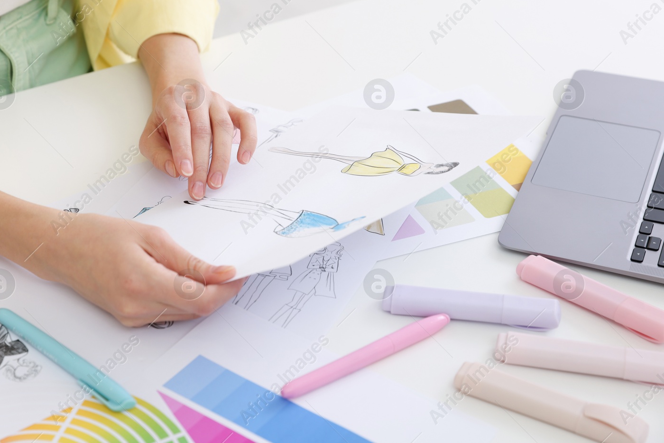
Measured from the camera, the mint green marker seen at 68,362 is 610 millimetres away.
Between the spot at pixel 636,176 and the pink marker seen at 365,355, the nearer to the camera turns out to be the pink marker seen at 365,355.
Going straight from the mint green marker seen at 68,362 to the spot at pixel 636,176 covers 490 millimetres.
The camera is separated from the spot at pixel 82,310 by 657 millimetres.
